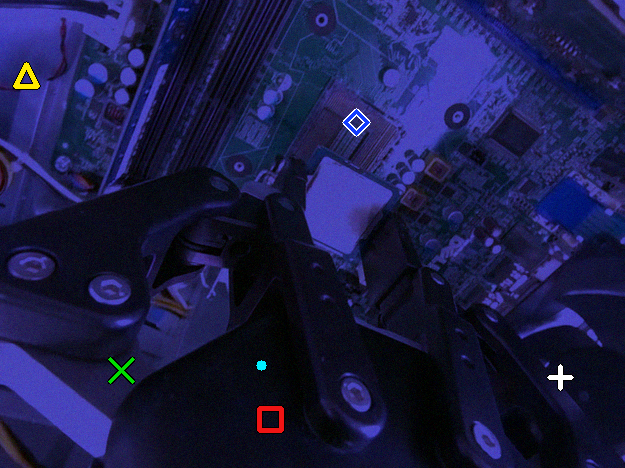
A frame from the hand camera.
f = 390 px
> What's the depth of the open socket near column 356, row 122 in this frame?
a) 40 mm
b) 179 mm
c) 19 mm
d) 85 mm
b)
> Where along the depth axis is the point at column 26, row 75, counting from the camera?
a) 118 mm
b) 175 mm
b)
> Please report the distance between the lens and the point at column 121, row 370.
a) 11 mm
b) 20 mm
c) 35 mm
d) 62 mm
d)
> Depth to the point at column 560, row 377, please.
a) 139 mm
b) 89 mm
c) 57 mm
a)
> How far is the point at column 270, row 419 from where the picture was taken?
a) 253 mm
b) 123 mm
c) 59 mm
c)
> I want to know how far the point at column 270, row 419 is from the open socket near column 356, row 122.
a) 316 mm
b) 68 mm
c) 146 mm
c)
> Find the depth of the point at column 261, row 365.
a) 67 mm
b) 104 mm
a)
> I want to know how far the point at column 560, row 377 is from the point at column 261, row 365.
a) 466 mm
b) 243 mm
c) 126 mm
c)
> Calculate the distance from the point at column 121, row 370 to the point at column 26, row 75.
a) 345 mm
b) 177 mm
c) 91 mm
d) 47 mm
b)
